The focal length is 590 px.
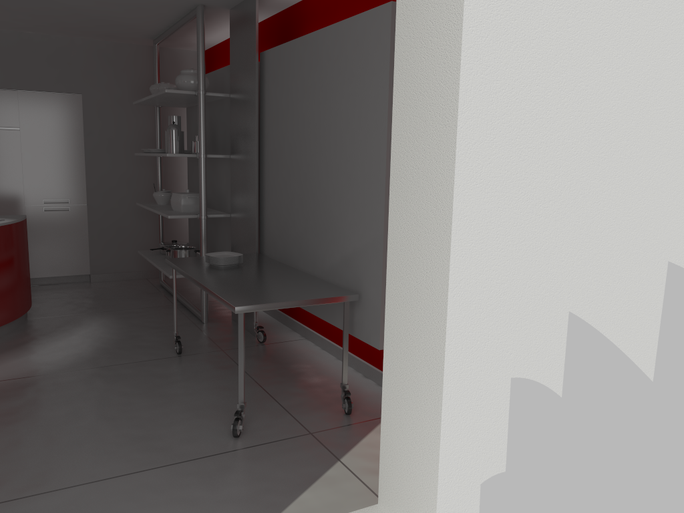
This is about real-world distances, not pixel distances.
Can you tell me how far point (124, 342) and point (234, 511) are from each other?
8.15 ft

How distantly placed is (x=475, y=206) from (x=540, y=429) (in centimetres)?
77

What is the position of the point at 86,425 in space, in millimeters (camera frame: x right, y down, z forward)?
(-1352, 893, 3135)

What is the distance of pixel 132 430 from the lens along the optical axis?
122 inches

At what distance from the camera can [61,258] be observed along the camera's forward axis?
6416 mm

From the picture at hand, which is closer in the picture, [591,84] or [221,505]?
[591,84]

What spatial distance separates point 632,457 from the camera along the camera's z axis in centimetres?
210

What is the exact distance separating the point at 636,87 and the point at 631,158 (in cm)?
22

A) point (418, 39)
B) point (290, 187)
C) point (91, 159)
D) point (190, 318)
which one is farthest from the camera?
point (91, 159)

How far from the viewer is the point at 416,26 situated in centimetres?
163

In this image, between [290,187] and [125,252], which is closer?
[290,187]

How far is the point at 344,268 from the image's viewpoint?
11.5ft

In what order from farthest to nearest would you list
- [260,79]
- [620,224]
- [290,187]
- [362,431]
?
1. [260,79]
2. [290,187]
3. [362,431]
4. [620,224]

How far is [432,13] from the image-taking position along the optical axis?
1564 mm

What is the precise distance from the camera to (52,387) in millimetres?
3632

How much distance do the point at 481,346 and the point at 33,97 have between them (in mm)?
5952

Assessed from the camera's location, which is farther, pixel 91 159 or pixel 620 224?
pixel 91 159

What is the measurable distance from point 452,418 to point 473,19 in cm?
106

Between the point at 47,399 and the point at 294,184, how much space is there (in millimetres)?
2020

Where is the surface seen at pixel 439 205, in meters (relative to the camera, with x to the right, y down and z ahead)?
(0.26, -0.14, 1.59)

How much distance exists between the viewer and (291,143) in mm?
4080

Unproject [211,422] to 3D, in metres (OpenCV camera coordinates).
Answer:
(-0.71, 0.90, 3.20)

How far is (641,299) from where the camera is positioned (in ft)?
6.52
